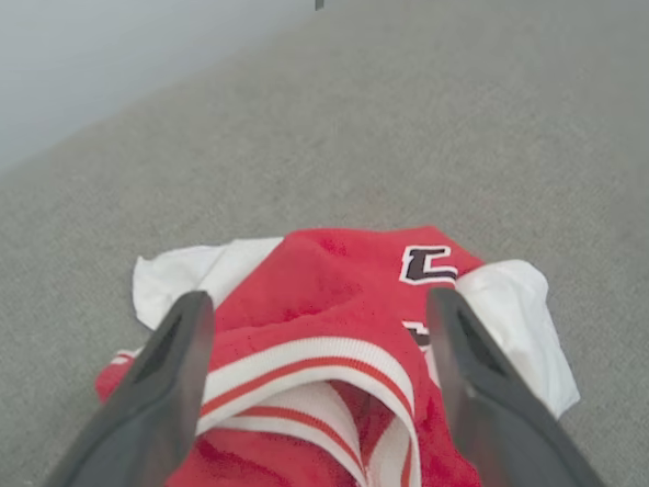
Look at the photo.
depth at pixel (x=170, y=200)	0.34 m.
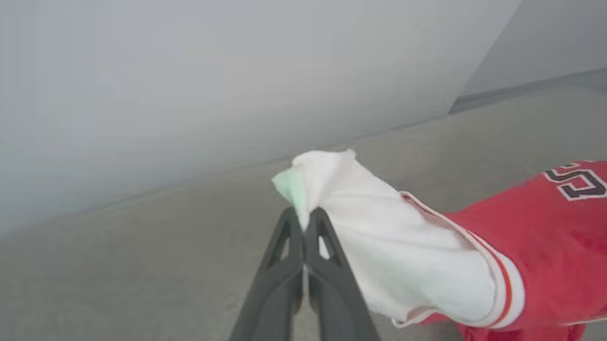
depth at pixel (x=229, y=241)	0.35 m.
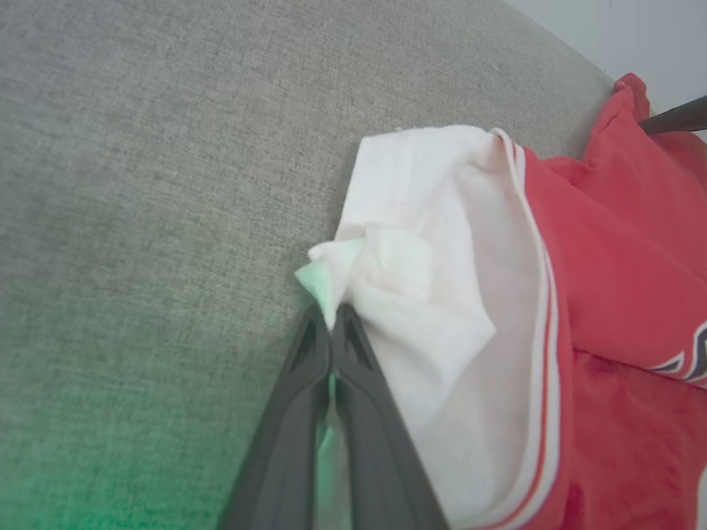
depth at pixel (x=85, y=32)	0.09 m.
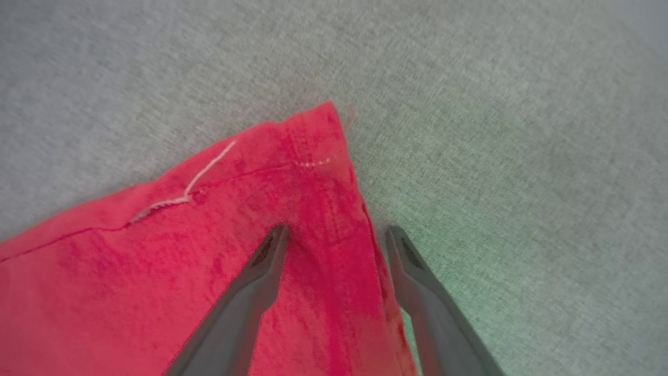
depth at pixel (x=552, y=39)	0.09 m.
